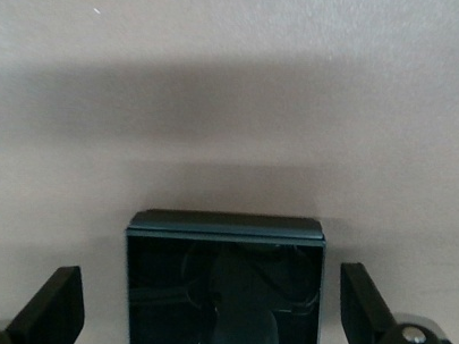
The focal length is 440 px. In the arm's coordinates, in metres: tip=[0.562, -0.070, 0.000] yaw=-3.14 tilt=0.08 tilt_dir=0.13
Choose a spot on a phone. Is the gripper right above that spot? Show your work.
Phone: pixel (224, 316)
Where the gripper would land: (211, 272)
Gap right in the picture ≈ 0.006 m
Gap up in the picture ≈ -0.013 m
Picture right, in the arm's axes = (cos(yaw), sin(yaw)) = (cos(-3.14), sin(-3.14)) = (-1.000, -0.002)
Picture up, in the arm's axes = (-sin(yaw), cos(yaw)) = (0.002, -1.000)
Move = gap right × picture right + gap up × picture up = 0.006 × (-1.000, -0.002) + (-0.013) × (0.002, -1.000) = (-0.006, 0.013) m
Target = tip + move = (0.562, -0.070) + (-0.006, 0.013) = (0.556, -0.057) m
Distance to move = √((-0.006)² + 0.013²) = 0.014 m
Lined up (within 0.02 m)? 0.014 < 0.02, so yes
